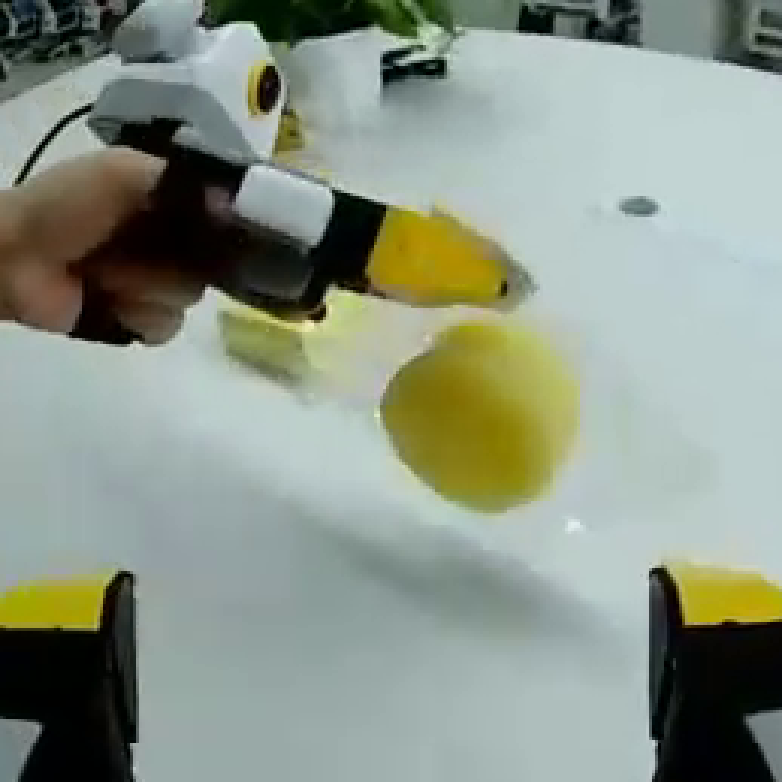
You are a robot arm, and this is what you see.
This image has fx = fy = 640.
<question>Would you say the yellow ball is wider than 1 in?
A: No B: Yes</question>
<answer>B</answer>
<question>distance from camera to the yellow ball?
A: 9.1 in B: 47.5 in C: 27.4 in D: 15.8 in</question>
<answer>A</answer>
